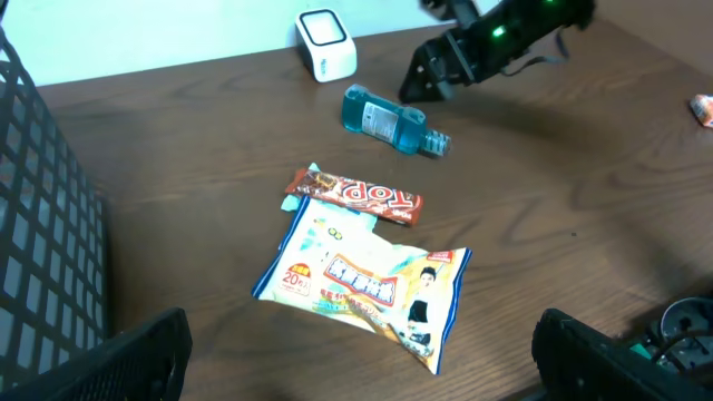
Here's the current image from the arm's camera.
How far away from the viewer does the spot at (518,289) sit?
0.446 m.
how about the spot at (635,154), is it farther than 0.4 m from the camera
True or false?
True.
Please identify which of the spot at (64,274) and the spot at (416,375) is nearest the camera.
The spot at (64,274).
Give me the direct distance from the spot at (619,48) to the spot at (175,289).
1.051 m.
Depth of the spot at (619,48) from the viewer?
0.854 m.
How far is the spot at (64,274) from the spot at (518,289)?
0.465 m.
